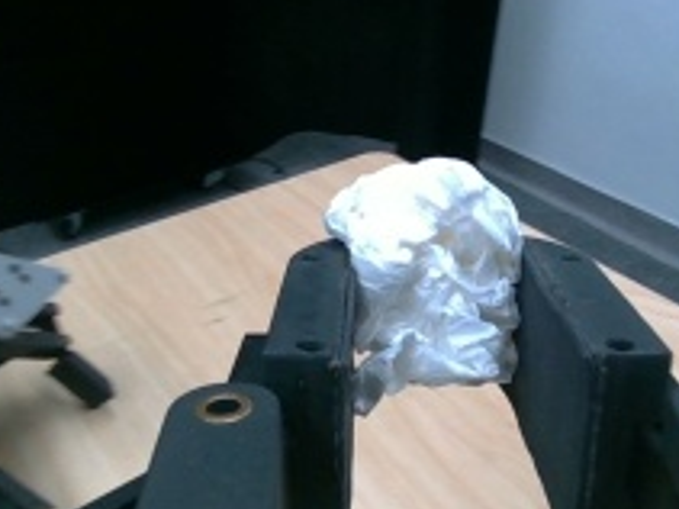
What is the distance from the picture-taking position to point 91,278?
1.946 feet

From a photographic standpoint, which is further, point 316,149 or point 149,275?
point 316,149

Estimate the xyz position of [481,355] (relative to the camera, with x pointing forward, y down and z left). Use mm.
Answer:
(98, 14, -20)

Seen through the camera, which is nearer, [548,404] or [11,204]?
[548,404]

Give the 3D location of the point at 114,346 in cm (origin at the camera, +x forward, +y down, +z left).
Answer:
(52.0, 6.7, 16.3)

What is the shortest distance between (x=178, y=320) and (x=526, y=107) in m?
1.545

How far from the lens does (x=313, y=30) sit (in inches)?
67.92

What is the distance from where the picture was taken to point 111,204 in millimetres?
1650

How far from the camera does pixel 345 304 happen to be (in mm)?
86

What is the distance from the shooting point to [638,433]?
0.075m

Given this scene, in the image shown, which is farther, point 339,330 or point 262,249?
point 262,249

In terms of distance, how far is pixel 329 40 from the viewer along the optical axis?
176.2 centimetres

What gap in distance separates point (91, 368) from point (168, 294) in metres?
0.127

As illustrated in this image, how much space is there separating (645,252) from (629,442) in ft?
5.634

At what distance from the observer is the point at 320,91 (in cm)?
183.9

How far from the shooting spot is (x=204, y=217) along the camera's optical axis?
2.206 feet

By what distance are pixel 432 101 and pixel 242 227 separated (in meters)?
1.128

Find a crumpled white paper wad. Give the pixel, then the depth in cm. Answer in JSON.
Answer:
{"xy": [426, 265], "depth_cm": 9.7}
